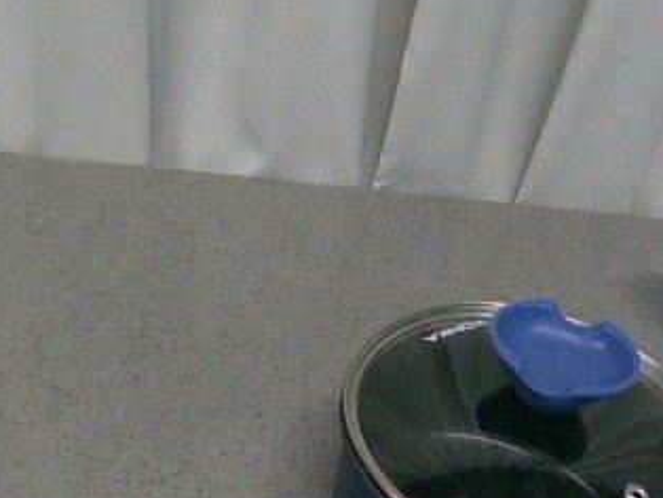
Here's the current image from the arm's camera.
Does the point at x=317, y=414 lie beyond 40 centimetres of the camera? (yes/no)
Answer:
Yes
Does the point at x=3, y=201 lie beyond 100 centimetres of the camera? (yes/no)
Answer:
No
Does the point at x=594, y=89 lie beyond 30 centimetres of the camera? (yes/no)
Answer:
Yes
